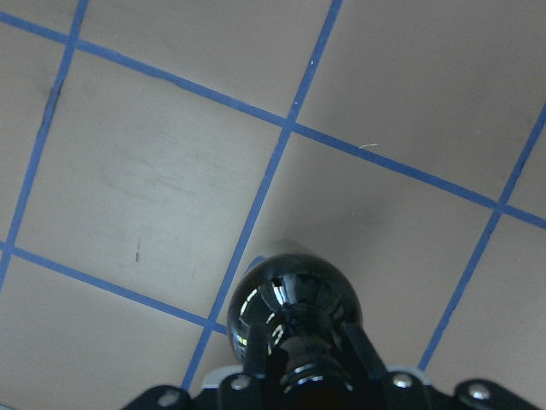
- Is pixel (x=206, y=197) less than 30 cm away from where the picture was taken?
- No
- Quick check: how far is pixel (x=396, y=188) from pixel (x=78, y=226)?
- 34.9 cm
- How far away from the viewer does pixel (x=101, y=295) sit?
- 44.4 cm
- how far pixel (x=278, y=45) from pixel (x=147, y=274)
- 28.4 cm
